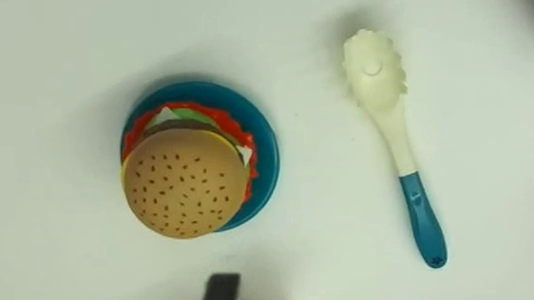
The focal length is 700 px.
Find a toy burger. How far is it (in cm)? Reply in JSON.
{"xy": [198, 142], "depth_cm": 37.7}
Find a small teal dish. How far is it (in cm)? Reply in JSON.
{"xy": [201, 93], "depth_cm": 41.5}
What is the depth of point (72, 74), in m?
0.425
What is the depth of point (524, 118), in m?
0.427
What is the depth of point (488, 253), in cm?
46.3
